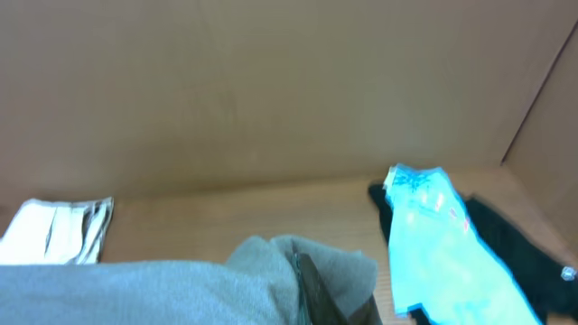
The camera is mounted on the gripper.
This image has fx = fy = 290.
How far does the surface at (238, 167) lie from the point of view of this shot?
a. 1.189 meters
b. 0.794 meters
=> b
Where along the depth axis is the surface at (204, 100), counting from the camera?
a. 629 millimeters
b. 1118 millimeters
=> a
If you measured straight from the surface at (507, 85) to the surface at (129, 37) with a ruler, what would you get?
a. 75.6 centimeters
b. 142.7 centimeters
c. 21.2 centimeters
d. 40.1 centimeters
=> a
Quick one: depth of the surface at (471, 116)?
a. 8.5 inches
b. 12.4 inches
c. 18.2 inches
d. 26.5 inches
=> d
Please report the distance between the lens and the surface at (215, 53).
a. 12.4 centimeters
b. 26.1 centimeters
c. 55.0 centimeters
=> c
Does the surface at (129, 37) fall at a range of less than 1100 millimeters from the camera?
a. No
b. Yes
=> b
